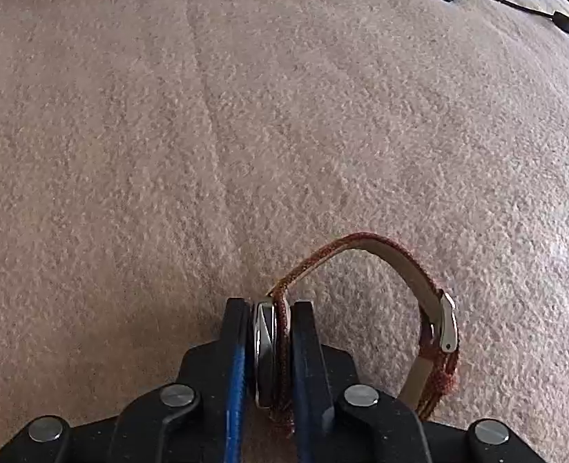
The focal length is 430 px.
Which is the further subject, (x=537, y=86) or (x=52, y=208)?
(x=537, y=86)

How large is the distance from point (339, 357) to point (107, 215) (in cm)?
8.6

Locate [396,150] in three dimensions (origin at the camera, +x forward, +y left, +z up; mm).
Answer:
(169, -46, 33)

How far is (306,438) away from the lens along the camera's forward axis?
2.92 inches

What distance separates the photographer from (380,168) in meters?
0.163

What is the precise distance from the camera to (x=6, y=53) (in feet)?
0.514

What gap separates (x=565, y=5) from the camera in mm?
337

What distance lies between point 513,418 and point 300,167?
12.0 centimetres

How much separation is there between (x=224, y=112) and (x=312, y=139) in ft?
0.119

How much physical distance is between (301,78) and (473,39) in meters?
0.136

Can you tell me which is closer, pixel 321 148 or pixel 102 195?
pixel 102 195

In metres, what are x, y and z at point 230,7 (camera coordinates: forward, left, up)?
(0.197, 0.027, 0.115)

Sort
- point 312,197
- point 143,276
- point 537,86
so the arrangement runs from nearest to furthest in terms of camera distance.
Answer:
point 143,276 < point 312,197 < point 537,86

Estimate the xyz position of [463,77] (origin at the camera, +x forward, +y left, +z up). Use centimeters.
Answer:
(20.7, -9.9, 8.2)

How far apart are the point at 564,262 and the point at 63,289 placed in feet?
0.643

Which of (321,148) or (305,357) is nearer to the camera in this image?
(305,357)

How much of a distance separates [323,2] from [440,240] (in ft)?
0.498

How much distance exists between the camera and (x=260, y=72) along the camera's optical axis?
0.177m

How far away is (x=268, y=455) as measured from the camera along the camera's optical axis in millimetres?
107

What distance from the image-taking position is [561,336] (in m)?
0.142

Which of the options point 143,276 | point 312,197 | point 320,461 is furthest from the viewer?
point 312,197

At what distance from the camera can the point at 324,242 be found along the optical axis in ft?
0.467

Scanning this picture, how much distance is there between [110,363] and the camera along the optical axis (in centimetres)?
11.0
